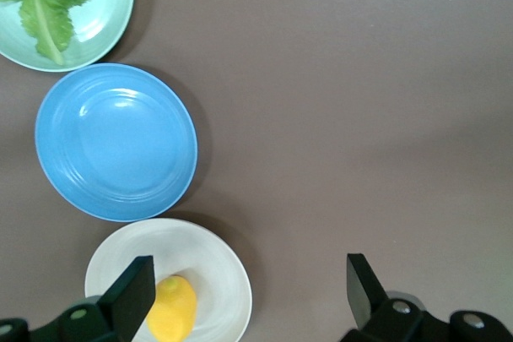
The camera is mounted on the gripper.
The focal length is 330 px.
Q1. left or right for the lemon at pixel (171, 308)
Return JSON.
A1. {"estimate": "left"}

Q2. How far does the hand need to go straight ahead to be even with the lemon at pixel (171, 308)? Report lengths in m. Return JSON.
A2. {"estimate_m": 0.213}

